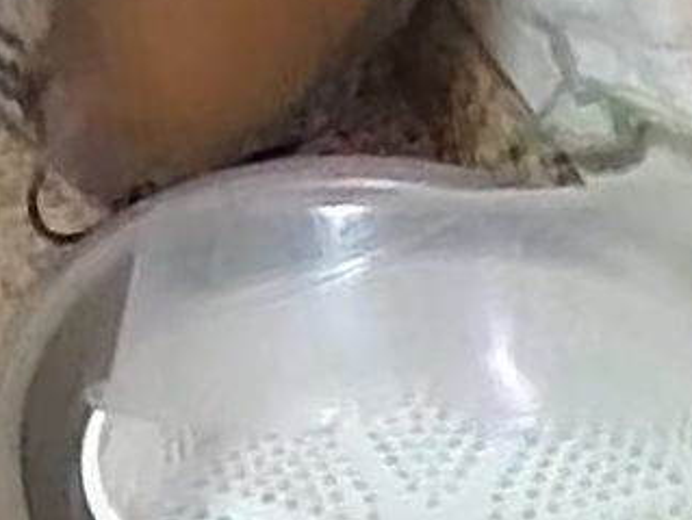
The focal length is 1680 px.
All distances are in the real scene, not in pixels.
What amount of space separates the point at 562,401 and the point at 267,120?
0.247 meters

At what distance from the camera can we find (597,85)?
2.182ft

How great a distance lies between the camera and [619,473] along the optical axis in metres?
0.637

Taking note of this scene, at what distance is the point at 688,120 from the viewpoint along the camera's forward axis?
632 mm

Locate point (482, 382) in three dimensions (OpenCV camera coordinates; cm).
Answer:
(5.2, 4.7, 65.3)

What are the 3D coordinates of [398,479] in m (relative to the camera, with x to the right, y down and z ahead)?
(0.019, 0.082, 0.636)

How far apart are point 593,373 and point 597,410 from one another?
14 mm

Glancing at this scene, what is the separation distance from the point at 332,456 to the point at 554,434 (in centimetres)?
8.3

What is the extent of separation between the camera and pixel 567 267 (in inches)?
25.27

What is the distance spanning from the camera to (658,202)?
0.630m

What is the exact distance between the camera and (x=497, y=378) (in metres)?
0.652

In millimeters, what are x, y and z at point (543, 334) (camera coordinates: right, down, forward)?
(74, 28, 647)

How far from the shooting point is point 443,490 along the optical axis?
63.2 centimetres

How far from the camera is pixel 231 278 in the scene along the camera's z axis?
607 millimetres

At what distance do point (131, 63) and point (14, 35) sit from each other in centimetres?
14.9

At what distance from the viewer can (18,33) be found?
0.623m

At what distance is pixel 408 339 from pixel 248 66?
19.6cm
